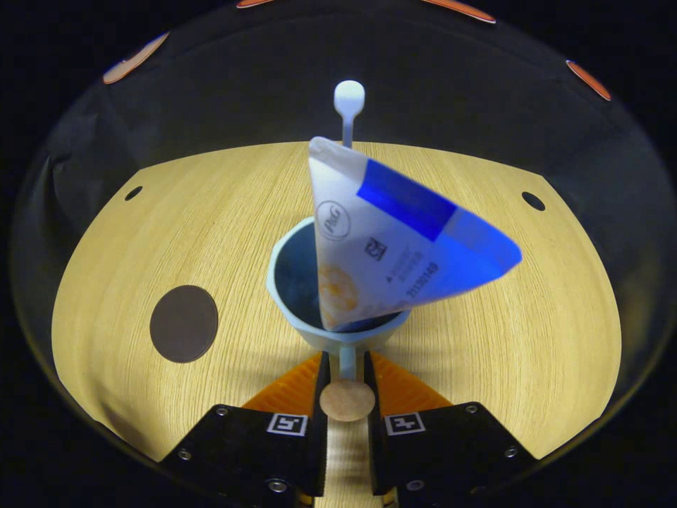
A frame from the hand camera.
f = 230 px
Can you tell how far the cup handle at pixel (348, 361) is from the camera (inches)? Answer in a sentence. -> The cup handle at pixel (348, 361) sits 3.9 inches from the camera.
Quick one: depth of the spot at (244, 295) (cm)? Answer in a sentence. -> Relative to the camera, the spot at (244, 295) sits at a depth of 18.5 centimetres.
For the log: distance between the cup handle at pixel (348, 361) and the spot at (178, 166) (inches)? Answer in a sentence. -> The cup handle at pixel (348, 361) and the spot at (178, 166) sit about 19.6 inches from each other.
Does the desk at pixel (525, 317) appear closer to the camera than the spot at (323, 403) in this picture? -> no
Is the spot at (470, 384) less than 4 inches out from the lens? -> no
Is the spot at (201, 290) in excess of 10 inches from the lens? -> no
